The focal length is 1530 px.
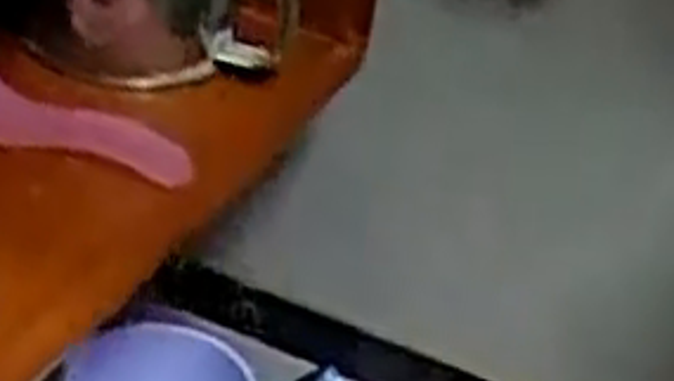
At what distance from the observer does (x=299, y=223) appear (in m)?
0.68

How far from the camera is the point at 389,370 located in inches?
26.24

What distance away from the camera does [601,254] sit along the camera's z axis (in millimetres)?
629

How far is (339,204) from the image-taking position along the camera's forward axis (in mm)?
657

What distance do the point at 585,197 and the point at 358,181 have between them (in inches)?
3.76

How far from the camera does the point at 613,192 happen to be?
1.951 feet

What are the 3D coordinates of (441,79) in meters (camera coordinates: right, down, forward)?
(0.038, -0.041, 0.571)

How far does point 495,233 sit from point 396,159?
5.4cm

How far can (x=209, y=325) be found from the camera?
2.187ft

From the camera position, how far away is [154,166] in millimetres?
467

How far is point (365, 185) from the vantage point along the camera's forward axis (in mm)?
643

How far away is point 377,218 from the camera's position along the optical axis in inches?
25.97

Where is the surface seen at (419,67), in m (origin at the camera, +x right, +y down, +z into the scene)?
(0.030, -0.045, 0.570)

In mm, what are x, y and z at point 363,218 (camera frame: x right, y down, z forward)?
(11, 12, 660)
